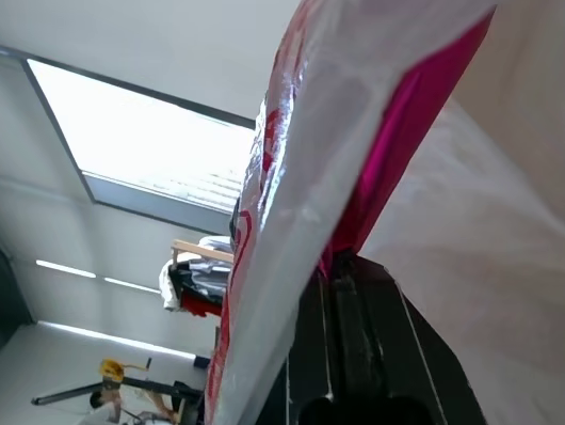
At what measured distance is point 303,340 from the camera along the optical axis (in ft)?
0.206

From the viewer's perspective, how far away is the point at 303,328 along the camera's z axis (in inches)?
2.53

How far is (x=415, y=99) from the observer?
2.90 inches

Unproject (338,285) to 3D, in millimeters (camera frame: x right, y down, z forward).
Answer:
(10, 12, 71)

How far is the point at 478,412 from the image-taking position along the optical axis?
6.0 cm

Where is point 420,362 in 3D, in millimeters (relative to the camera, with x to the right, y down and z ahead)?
(20, 22, 61)

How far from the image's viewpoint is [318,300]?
6.8cm

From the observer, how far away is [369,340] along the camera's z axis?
0.067 meters

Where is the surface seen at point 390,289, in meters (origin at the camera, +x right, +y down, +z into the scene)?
(0.018, 0.013, 0.071)

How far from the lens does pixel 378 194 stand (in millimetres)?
80

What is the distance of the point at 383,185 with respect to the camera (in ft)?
0.259

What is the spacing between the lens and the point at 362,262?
0.259 ft
